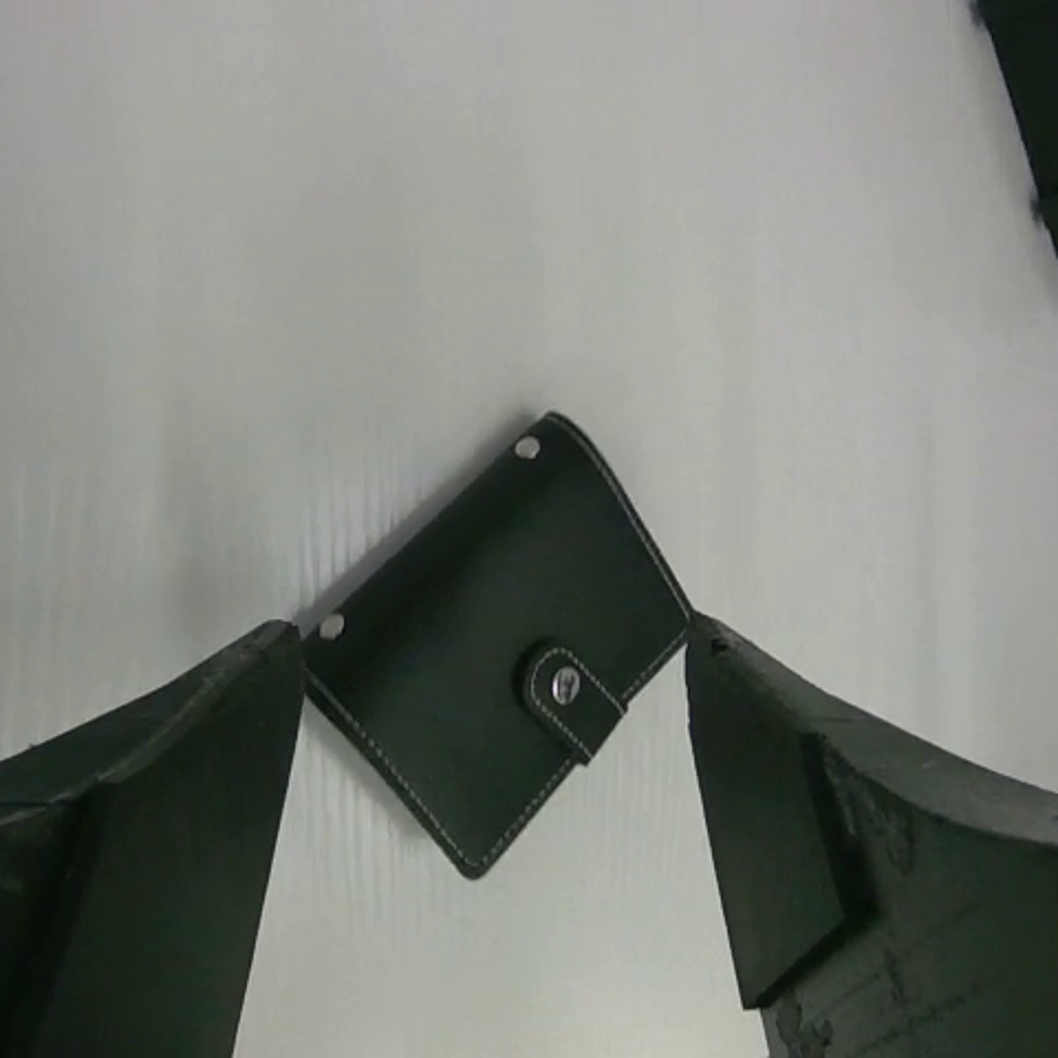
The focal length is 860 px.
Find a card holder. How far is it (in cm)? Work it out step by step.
Position in the image: (501, 640)
Endpoints: (377, 770), (643, 522)
Apparent size = sqrt((643 - 377)^2 + (770 - 522)^2) = 364 px
True size: about 10.3 cm
Depth = focal length * true size / apparent size = 860 * 10.3 / 364 = 24.3 cm
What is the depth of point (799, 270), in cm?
31.0
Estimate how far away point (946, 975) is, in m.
0.06
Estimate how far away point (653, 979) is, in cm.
28.2
